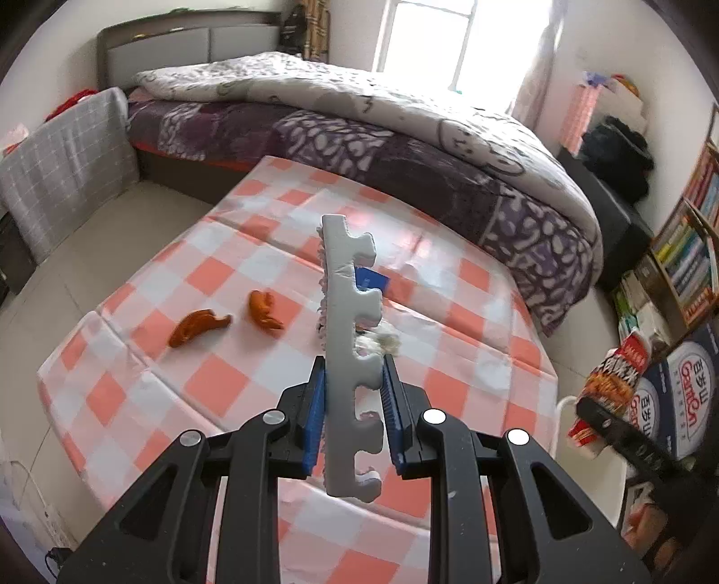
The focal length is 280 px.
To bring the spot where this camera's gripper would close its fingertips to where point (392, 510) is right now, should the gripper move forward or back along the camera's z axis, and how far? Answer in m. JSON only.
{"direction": "forward", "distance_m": 0.083}

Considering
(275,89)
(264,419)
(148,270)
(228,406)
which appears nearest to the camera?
(264,419)

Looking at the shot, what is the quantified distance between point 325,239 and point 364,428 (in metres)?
0.094

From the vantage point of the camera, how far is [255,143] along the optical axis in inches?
23.30

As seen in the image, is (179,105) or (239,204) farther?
(179,105)

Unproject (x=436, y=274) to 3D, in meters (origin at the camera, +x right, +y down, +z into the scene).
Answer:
(0.127, -0.036, 0.415)

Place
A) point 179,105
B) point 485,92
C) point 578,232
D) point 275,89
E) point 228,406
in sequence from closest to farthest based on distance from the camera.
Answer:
point 228,406 → point 578,232 → point 275,89 → point 179,105 → point 485,92

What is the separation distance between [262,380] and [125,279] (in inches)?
28.85

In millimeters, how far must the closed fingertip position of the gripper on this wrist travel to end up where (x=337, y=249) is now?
60

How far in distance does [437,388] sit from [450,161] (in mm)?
458

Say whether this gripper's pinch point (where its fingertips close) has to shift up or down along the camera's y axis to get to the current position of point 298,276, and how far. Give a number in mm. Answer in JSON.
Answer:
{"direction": "up", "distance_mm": 64}

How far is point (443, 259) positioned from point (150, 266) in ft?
1.561

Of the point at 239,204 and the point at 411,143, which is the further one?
the point at 411,143

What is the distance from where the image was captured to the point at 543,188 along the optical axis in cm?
47.0

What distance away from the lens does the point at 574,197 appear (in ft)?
1.501

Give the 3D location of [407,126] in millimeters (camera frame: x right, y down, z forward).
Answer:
(123, -396, 541)

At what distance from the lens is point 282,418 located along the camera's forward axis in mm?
76

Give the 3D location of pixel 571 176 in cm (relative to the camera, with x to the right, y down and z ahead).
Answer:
(154.4, -86.4, 136.4)

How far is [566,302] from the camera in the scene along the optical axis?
1.567 feet

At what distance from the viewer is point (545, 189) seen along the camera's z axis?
18.47 inches

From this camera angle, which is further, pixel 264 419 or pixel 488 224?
pixel 488 224

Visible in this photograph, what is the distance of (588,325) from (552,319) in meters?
0.597

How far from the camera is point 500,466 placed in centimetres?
6.0

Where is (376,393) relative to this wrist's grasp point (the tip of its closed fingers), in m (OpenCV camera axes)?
(0.025, 0.069, 0.159)

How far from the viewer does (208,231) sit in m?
0.410

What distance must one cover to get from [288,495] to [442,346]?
0.255m

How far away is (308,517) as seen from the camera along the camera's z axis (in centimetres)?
19.9
